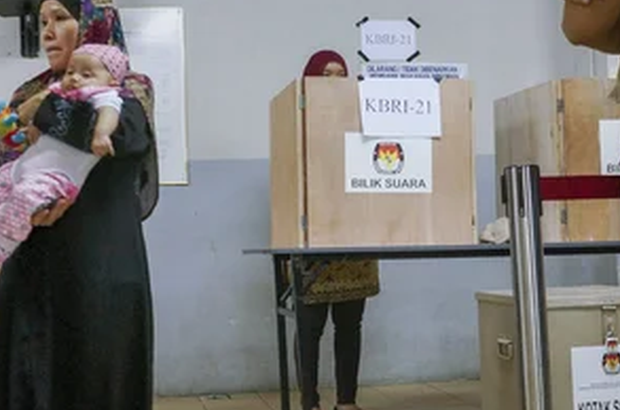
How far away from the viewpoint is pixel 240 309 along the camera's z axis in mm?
4655

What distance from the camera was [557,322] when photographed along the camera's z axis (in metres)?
2.33

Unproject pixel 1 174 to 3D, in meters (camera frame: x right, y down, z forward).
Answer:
(-0.68, -0.07, 1.90)

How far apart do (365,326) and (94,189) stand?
3.04 metres

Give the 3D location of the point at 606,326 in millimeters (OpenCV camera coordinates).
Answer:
(770, 318, 2359)

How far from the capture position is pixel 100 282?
1875 mm

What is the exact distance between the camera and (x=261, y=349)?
4659mm

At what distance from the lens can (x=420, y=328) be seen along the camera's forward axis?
15.9 ft

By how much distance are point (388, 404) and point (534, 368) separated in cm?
269

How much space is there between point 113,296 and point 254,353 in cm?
284

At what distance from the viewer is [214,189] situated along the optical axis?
4678 millimetres

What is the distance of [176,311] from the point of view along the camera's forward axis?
459cm

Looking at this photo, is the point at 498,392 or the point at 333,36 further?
the point at 333,36

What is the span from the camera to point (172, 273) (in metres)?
4.61

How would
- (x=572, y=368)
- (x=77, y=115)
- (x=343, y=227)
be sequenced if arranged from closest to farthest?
(x=77, y=115), (x=572, y=368), (x=343, y=227)

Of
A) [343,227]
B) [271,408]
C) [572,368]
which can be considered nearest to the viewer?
[572,368]

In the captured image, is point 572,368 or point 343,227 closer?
point 572,368

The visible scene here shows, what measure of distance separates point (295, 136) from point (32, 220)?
1.43 meters

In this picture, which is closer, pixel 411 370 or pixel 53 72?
pixel 53 72

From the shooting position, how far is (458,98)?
316 centimetres

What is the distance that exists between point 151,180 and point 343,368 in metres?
1.92

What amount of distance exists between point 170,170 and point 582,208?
85.9 inches

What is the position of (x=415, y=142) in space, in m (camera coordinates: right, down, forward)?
(0.36, -0.22, 3.11)
